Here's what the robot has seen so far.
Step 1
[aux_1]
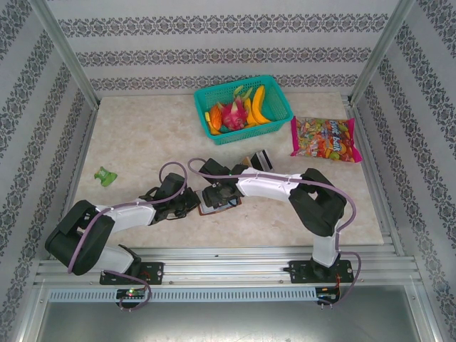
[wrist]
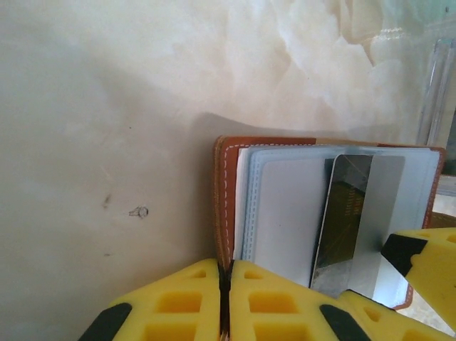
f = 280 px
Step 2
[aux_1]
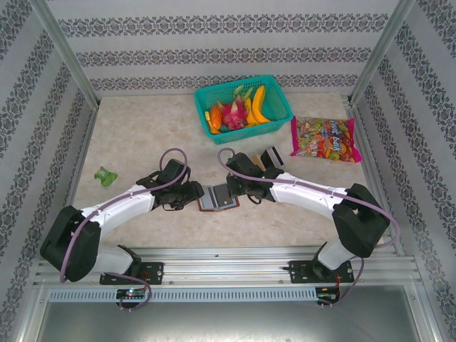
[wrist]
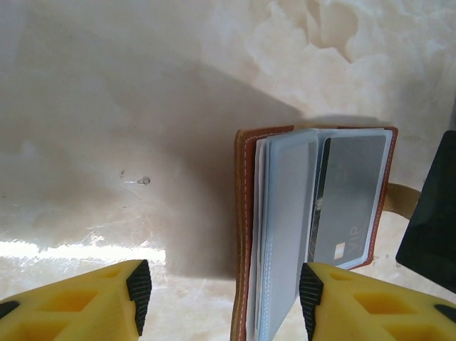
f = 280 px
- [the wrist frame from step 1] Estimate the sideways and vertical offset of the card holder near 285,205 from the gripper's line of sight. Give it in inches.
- Jog 0.9 in right and 0.6 in up.
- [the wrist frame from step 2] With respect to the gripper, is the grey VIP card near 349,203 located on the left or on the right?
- Right, I think.
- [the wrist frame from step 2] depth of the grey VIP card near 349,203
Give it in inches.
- Maybe 6.7 in.
